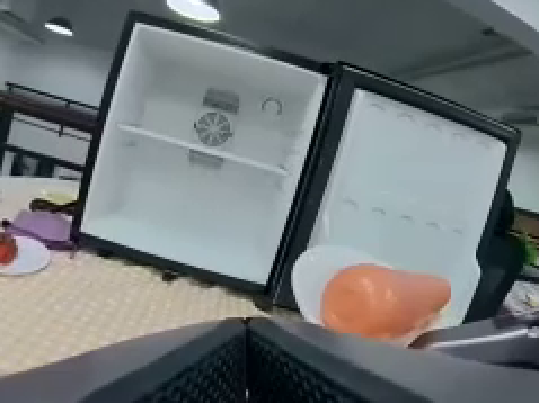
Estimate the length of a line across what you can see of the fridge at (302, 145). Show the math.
True span ~ 43.1 cm
Edge pixels: (259, 291), (327, 64)
Span in pixels = sqrt((327 - 259)**2 + (291 - 64)**2) = 237 px
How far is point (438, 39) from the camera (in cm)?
352.3
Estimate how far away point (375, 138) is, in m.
0.551
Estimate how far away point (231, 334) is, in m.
0.095
